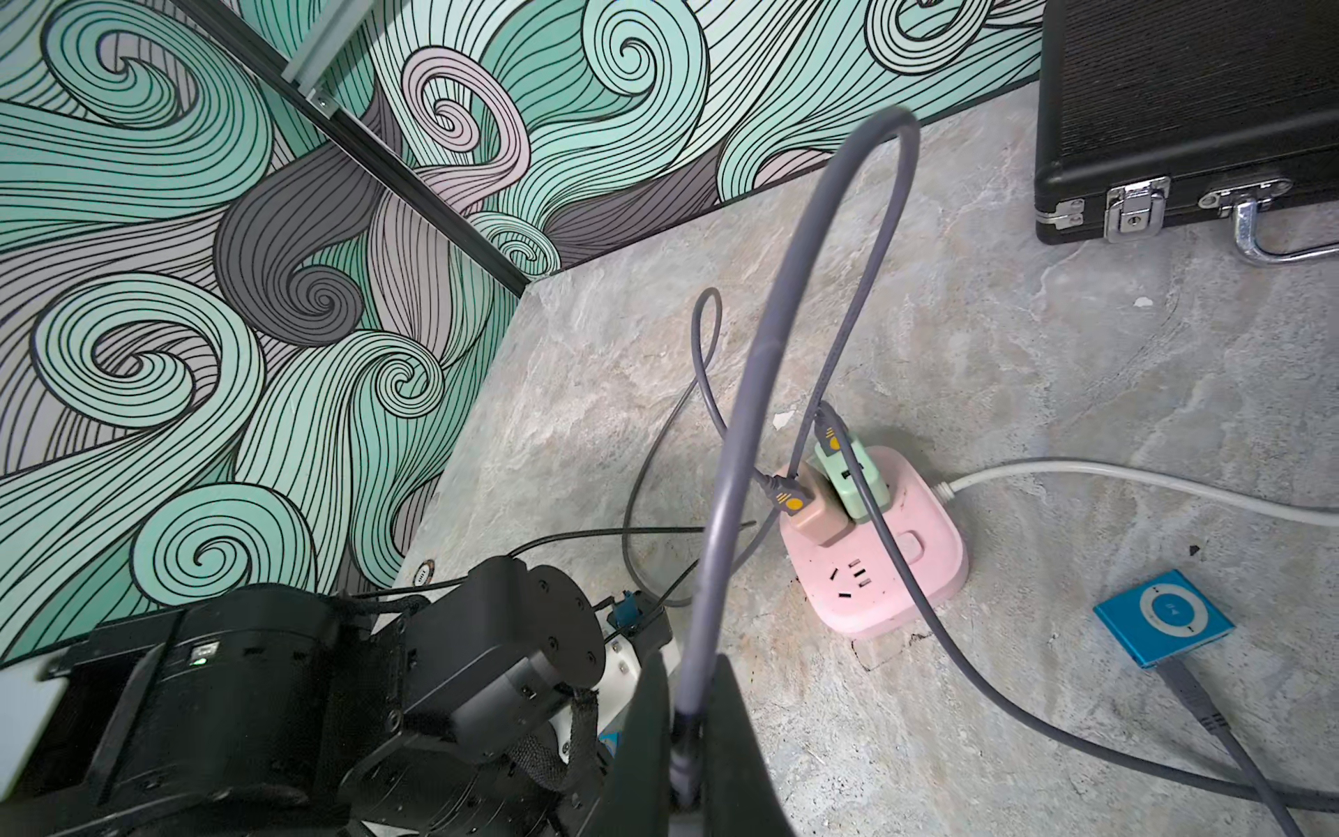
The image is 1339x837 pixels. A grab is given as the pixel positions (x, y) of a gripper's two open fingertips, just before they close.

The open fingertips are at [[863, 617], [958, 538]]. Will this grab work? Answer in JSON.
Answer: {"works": true}

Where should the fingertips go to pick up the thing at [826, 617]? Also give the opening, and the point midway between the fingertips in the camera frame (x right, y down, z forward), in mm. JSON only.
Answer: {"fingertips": [[764, 527], [873, 420]], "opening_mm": 84, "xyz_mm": [79, 32, 270]}

